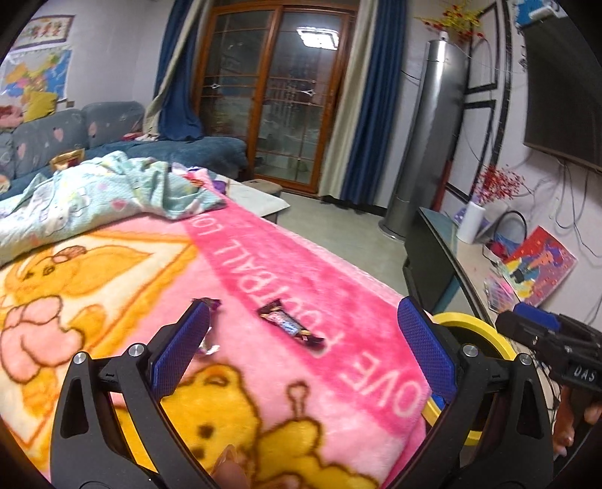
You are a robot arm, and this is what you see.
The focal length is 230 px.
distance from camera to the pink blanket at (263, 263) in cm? 34.3 centimeters
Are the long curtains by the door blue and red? No, they're blue and cream.
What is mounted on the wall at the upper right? A flat-screen TV
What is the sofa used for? It is used for sitting or lounging on.
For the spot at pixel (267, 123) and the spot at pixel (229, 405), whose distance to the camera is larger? the spot at pixel (267, 123)
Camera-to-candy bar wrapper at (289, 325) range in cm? 23.2 centimeters
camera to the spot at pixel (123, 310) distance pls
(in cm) 20.4 centimeters
